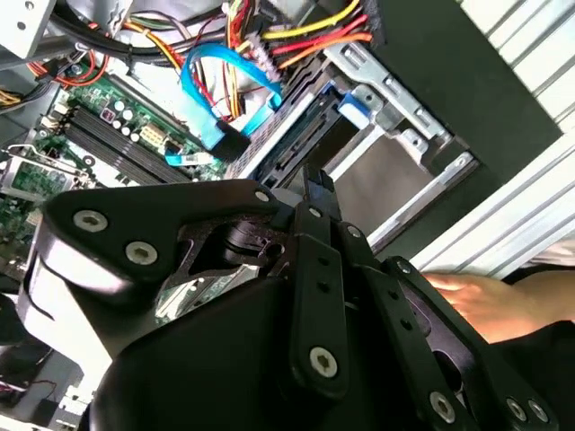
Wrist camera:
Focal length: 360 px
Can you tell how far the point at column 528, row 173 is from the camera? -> approx. 37.4 cm
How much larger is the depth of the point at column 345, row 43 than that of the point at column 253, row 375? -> approx. 8.9 cm
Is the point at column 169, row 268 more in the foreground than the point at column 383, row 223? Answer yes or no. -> yes
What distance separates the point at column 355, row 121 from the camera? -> approx. 17.8 cm
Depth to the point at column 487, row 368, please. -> approx. 9.0 cm
